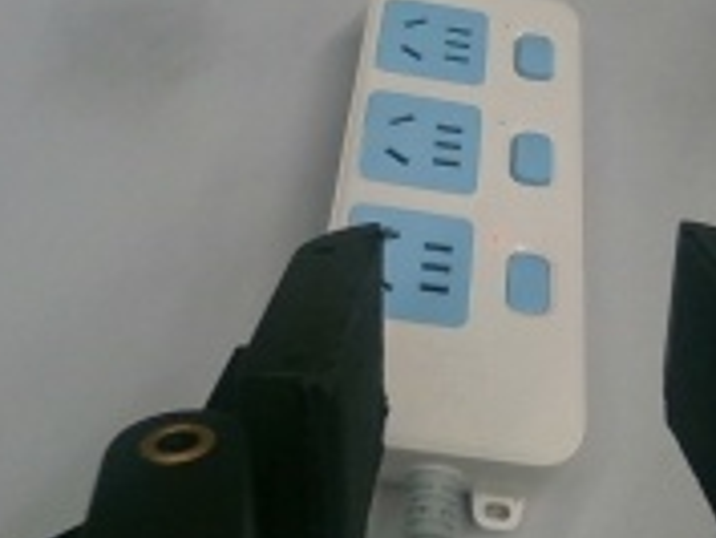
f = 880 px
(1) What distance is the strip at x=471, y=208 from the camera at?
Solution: It's 24.0 cm away.
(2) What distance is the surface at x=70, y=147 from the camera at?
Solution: It's 28.0 cm away.
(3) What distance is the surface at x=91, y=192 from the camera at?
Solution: It's 27.2 cm away.
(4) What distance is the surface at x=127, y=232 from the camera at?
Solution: It's 26.5 cm away.
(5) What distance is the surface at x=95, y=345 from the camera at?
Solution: It's 24.6 cm away.
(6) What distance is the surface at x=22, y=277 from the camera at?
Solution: It's 25.6 cm away.
